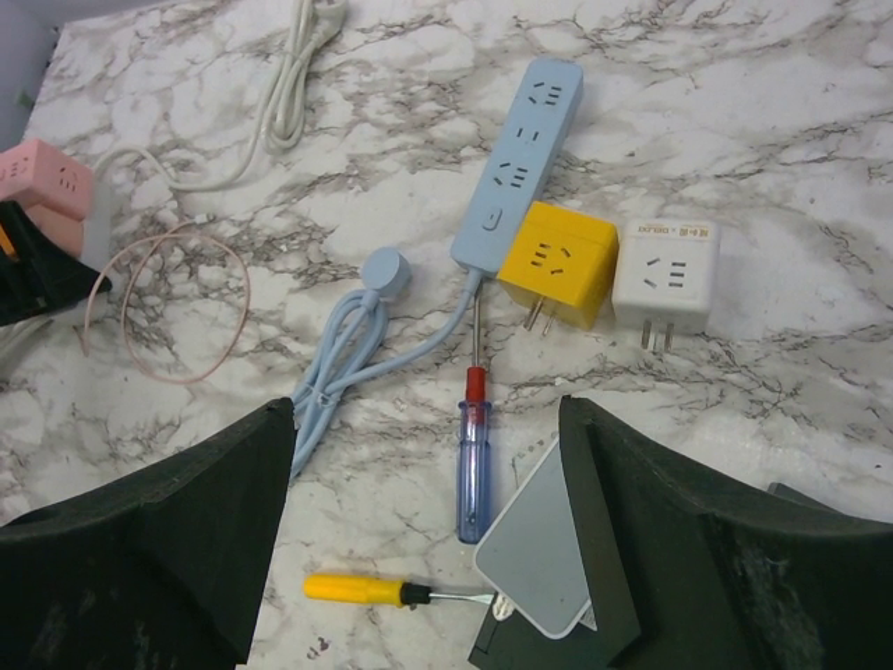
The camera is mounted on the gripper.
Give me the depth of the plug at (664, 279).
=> 32.1 cm
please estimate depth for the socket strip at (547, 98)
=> 41.2 cm
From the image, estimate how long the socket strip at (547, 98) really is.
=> 17.5 cm
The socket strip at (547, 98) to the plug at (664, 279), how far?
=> 18.1 cm
